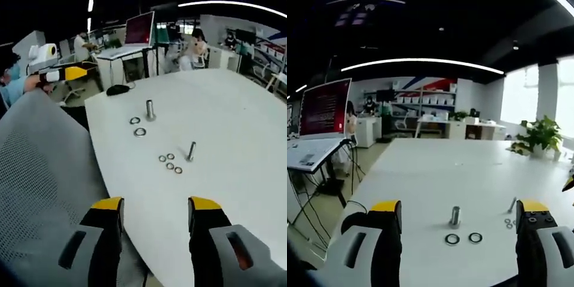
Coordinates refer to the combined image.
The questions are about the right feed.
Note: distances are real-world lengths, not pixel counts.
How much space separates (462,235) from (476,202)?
0.147m

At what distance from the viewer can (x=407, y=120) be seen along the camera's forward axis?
16.358 feet

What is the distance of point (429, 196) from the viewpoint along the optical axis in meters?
0.410

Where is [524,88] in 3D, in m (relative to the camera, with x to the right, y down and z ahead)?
(2.652, -1.683, 2.675)

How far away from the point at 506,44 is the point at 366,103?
5.161m

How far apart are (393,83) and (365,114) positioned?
2029 mm

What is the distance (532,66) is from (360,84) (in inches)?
280.08

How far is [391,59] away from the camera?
3.906 meters

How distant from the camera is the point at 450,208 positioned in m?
0.348

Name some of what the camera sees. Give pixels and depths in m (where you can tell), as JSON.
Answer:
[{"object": "monitor", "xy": [329, 106]}, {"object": "white table", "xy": [436, 173], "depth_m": 0.569}, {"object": "thick threaded stud", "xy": [454, 216], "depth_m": 0.266}, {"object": "thin stud", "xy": [511, 206], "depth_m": 0.289}]

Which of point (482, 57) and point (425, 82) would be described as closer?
point (482, 57)

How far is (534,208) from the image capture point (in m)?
0.061

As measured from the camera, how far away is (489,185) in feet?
1.504

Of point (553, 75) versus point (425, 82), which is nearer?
point (553, 75)

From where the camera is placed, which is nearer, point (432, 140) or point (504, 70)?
point (432, 140)

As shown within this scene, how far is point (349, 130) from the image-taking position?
1.901 m

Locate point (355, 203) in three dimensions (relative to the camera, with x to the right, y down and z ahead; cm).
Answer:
(-26.6, 19.2, 33.9)

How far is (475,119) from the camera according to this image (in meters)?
3.095
